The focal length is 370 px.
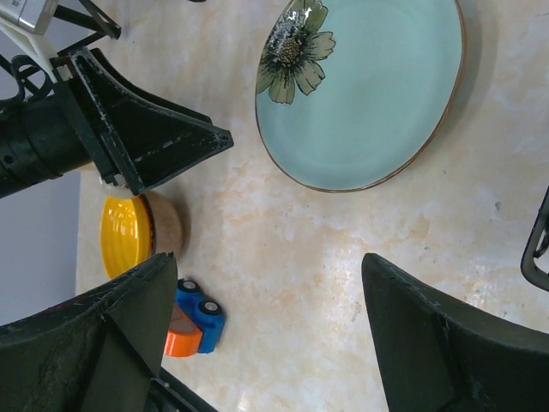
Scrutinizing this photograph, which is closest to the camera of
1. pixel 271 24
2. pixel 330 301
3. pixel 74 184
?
pixel 330 301

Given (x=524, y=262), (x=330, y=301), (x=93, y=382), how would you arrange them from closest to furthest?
(x=93, y=382), (x=524, y=262), (x=330, y=301)

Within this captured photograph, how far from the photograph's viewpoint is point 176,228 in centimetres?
46.7

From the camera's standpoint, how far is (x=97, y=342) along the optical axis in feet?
0.27

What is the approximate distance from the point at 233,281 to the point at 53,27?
24.69 inches

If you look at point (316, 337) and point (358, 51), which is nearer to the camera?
point (358, 51)

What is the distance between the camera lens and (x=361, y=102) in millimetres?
324

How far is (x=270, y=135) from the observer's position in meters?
0.37

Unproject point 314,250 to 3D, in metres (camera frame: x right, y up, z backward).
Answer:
(0.039, -0.043, -0.364)

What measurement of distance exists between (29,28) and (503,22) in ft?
1.03

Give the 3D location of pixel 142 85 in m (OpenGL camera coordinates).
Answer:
(-0.205, 0.188, -0.578)

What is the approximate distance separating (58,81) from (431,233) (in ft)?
0.93

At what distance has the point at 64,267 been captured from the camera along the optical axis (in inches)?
31.22

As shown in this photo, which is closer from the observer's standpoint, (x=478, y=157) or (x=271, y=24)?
(x=478, y=157)

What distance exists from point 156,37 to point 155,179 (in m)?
0.37

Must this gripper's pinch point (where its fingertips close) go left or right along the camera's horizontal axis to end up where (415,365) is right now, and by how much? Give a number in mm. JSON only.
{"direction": "right", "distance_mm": 39}

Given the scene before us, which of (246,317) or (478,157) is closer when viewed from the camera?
(478,157)

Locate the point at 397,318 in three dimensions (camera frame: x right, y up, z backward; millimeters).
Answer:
(35, -32, -106)

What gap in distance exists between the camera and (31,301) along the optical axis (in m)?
0.76

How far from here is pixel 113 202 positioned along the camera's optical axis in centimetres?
48.3

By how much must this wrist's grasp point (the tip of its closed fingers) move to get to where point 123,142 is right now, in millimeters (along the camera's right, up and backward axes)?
(-101, 66, -107)

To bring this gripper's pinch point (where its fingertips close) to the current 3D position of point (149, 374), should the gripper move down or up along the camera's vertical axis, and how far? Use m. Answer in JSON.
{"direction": "down", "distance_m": 0.031}

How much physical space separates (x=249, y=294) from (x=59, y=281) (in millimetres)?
569

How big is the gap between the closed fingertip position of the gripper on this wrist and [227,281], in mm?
313

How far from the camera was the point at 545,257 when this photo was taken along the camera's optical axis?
0.24 m

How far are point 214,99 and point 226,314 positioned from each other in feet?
0.87

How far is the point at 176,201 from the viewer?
20.45 inches
